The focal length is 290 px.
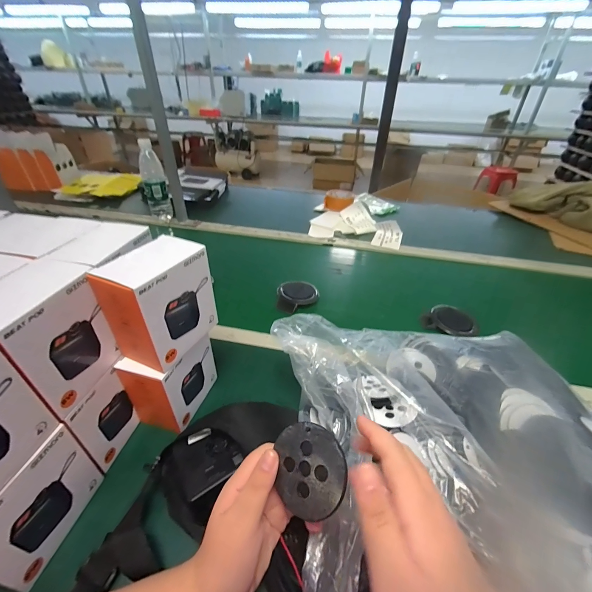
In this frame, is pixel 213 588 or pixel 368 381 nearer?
pixel 213 588

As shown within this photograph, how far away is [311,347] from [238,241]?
2.465 ft

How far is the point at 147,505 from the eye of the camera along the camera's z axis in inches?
11.98

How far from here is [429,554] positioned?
0.482ft

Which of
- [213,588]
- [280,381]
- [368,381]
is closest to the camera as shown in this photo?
[213,588]

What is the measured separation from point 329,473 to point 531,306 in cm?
93.1

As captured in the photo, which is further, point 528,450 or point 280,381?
point 280,381

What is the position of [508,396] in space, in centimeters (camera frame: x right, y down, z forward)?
(25.2, 11.8, 34.3)

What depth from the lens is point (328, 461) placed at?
208mm

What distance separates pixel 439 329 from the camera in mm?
1009

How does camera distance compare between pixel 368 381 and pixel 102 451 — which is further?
pixel 368 381

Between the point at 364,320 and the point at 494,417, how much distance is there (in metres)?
0.84

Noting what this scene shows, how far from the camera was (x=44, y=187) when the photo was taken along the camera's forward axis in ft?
3.70

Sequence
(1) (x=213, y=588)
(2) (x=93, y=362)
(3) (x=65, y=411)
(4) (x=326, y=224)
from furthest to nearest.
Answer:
(4) (x=326, y=224)
(2) (x=93, y=362)
(3) (x=65, y=411)
(1) (x=213, y=588)

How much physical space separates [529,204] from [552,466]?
1102 mm

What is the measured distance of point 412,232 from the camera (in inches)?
46.91

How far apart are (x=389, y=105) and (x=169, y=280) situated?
8.580ft

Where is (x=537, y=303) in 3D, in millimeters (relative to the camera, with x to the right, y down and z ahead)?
(699, 22, 839)

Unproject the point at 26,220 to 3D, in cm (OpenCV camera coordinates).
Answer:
(-36.5, -10.2, 39.4)

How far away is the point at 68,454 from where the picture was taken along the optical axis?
0.28 m

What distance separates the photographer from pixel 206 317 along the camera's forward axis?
1.184 ft

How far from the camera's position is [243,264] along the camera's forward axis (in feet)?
3.46

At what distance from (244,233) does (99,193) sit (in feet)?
1.93
